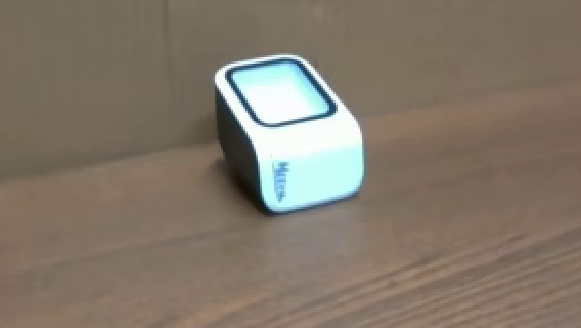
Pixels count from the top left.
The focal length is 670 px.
pixel [494, 267] depth from viewpoint ... 0.46 metres.
camera proximity pixel [404, 3] vs pixel [534, 181] ... Pixel [534, 181].
point-to-point distance pixel [404, 3]–pixel [534, 181] ... 0.23 metres.
pixel [399, 273] distance to camera ... 0.45 metres.
